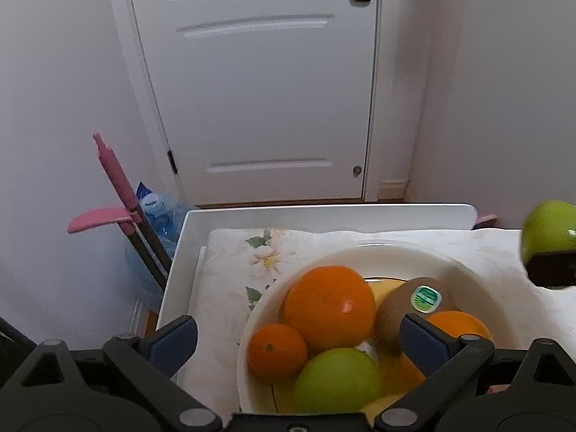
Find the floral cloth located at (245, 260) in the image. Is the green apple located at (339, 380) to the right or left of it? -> right
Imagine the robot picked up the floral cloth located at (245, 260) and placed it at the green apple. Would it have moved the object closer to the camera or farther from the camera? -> closer
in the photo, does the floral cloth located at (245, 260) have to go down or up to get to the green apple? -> down
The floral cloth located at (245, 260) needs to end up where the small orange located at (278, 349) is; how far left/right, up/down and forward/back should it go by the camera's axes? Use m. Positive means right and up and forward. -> (0.034, -0.047, -0.097)
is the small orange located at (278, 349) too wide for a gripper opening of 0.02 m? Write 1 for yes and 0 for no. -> 1
